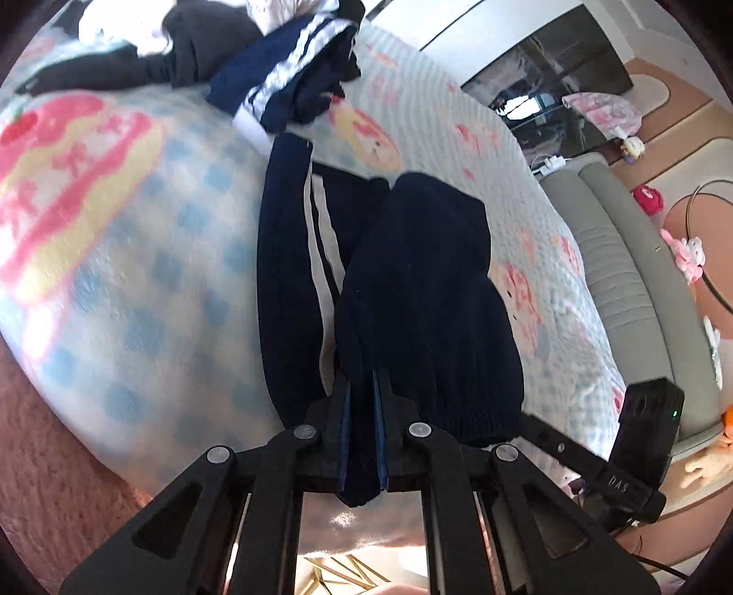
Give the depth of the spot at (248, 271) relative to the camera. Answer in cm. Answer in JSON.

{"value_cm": 13}

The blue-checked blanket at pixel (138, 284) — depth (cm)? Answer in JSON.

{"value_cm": 9}

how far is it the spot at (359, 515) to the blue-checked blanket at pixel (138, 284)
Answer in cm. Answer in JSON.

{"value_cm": 17}

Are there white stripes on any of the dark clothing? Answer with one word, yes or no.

Yes

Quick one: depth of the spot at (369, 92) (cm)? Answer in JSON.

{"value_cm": 40}

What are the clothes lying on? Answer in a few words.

A bed with patterned bedding

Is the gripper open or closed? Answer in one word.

Closed

